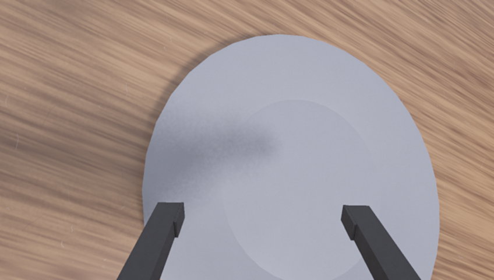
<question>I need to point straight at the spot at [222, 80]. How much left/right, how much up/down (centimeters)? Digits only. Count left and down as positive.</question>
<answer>[3, -6]</answer>
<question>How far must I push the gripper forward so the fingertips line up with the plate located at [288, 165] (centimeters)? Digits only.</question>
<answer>8</answer>
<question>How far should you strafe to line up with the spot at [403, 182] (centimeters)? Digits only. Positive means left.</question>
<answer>-14</answer>
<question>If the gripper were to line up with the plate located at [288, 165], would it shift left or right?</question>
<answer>right</answer>
